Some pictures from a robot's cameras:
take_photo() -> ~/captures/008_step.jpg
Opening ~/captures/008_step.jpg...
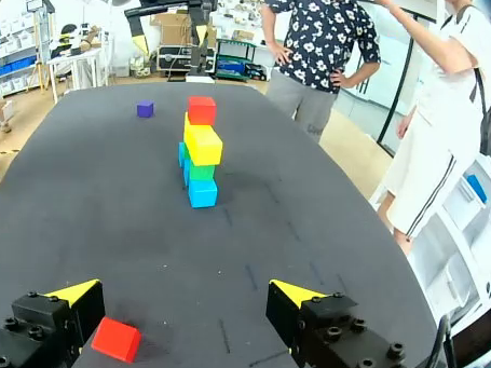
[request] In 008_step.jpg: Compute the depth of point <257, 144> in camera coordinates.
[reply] 0.5 m.
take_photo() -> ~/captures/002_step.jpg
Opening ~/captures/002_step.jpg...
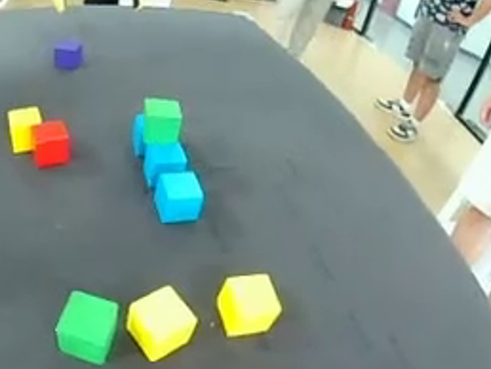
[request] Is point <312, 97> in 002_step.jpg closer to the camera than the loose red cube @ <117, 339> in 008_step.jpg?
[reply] No.
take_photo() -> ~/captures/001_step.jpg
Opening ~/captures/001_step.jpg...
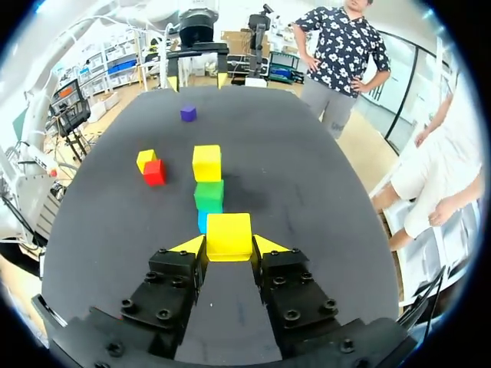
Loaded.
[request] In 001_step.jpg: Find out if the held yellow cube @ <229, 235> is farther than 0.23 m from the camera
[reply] No.
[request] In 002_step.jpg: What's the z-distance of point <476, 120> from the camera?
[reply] 3.2 m.
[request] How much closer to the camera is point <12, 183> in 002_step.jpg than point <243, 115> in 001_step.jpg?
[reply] 0.1 m.
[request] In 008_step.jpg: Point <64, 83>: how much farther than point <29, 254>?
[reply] 2.4 m.
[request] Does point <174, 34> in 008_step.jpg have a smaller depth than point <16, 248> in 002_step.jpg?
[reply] No.
